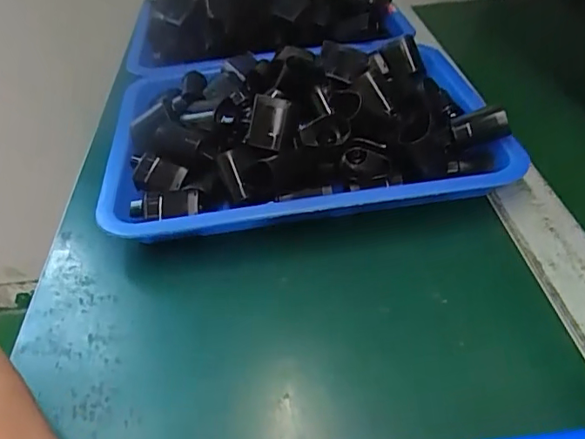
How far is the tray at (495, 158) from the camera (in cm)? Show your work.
Endpoints: (95, 210), (529, 156)
Real size: about 39.2 cm
Size in the image = sqrt((529 - 95)^2 + (210 - 156)^2) = 437 px
Focal length: about 520 px
Depth = focal length * real size / size in the image = 520 * 39.2 / 437 = 46.6 cm
